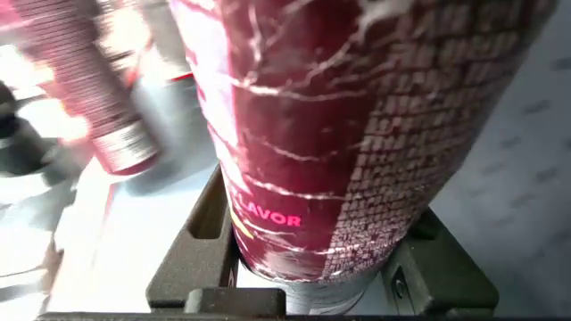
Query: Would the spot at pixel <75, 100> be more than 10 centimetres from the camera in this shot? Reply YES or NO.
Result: YES
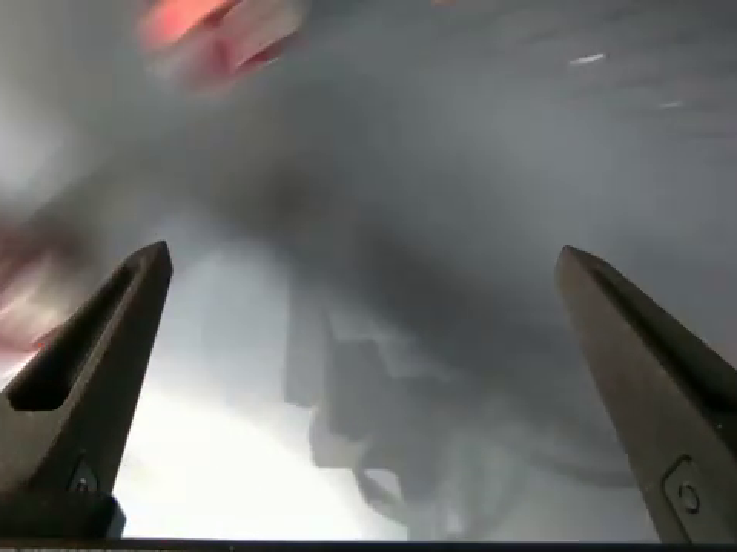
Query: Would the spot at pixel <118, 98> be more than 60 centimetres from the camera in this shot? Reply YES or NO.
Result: NO
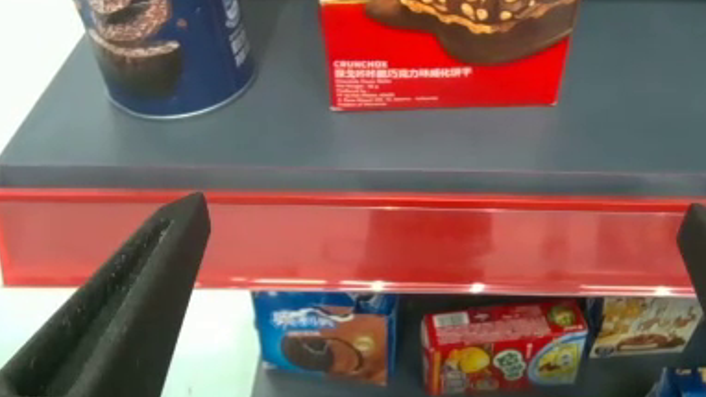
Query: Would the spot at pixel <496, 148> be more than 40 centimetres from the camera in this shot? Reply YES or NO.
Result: NO
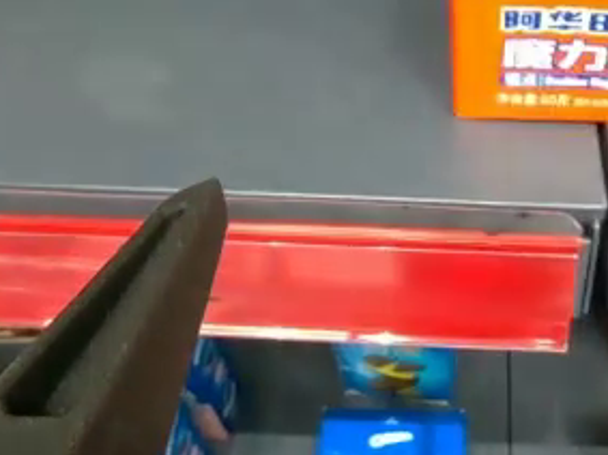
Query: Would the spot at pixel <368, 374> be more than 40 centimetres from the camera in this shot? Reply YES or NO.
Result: YES
